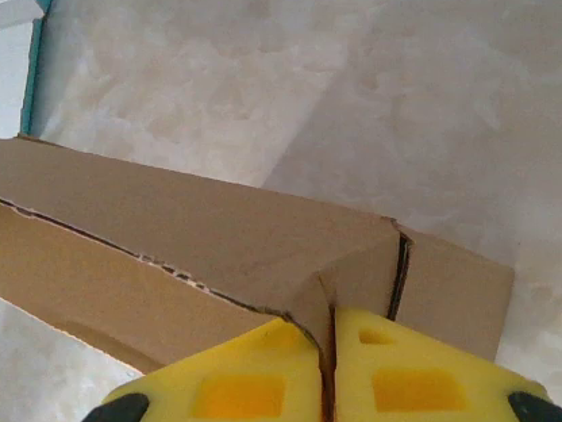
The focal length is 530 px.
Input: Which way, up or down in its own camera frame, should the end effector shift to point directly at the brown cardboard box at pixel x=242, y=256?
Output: up
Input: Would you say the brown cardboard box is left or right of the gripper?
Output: left
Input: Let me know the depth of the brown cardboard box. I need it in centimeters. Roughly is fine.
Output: 10
